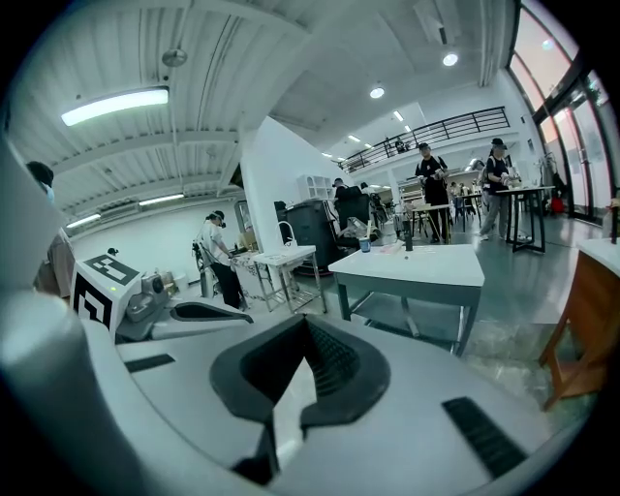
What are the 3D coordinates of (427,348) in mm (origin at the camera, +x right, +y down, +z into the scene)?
(69, 60, 60)

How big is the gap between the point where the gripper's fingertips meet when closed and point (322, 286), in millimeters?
1641

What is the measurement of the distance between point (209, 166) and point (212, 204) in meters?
1.790

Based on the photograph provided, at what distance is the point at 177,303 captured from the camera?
136 millimetres

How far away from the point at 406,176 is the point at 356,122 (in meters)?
3.196

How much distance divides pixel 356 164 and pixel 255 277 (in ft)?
22.574

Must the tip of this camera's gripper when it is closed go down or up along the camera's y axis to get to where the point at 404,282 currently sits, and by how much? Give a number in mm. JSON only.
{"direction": "down", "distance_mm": 100}

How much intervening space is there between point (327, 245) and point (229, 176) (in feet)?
9.997

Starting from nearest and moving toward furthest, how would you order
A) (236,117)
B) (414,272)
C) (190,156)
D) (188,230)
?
(414,272), (236,117), (190,156), (188,230)

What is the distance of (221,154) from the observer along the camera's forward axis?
8.242 feet

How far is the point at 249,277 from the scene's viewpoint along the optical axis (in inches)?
79.58

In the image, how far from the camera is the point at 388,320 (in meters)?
0.739

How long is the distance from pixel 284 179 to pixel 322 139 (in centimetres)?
478.0

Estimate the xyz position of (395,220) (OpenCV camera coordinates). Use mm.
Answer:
(2029, -572, 3116)

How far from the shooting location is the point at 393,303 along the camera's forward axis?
0.863 meters

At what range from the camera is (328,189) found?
3.736 meters

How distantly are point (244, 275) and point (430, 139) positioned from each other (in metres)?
7.151

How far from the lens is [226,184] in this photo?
3.579 meters

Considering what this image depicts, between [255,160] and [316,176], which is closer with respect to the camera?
[255,160]

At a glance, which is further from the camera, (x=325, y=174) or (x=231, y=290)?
(x=325, y=174)

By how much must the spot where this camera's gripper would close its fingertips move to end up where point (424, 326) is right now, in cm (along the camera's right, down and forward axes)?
(58.5, 35.7, 45.6)

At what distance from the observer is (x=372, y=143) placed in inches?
229.00

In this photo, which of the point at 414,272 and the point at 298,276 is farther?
the point at 298,276

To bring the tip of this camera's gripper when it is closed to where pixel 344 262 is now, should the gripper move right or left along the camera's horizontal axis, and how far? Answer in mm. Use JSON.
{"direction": "right", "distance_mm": 218}

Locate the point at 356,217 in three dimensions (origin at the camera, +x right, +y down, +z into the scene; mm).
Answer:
(676, -393, 2030)

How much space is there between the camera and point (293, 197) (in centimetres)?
320.4

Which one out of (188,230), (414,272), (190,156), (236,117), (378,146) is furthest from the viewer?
(378,146)
